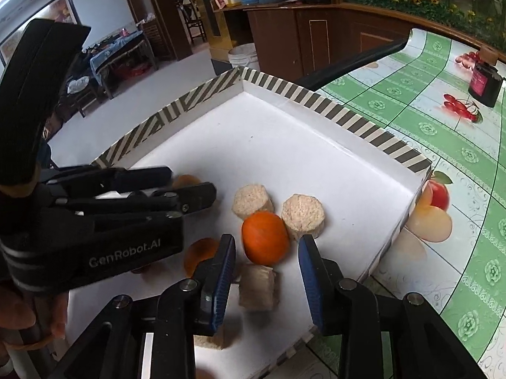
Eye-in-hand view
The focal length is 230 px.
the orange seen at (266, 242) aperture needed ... 0.027 meters
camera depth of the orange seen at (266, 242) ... 0.126 meters
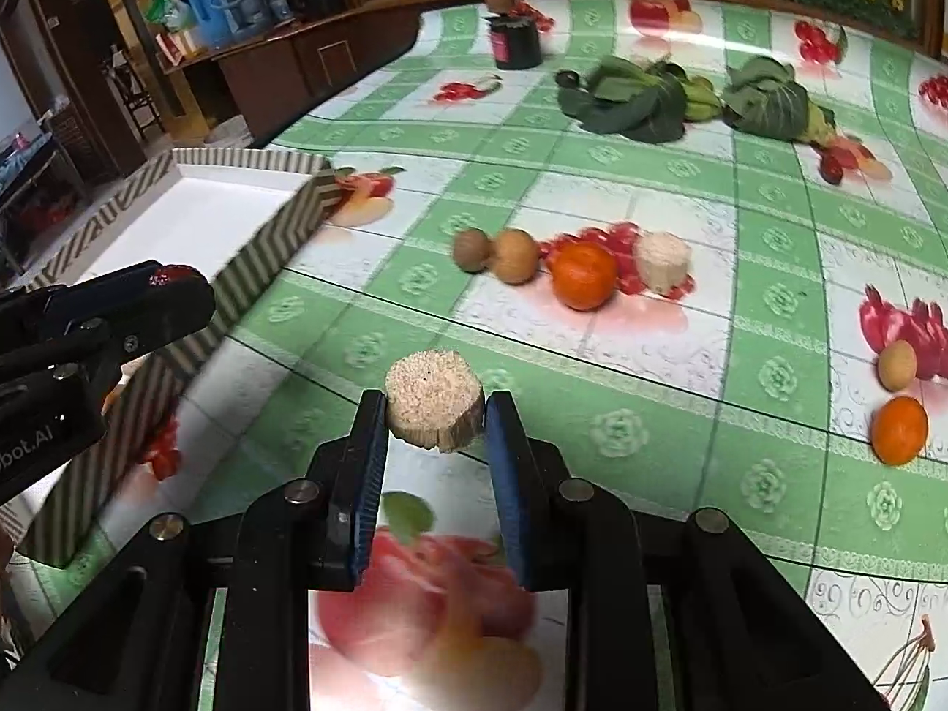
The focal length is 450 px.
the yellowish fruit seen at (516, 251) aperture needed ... 0.023 meters
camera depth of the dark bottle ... 0.435 meters
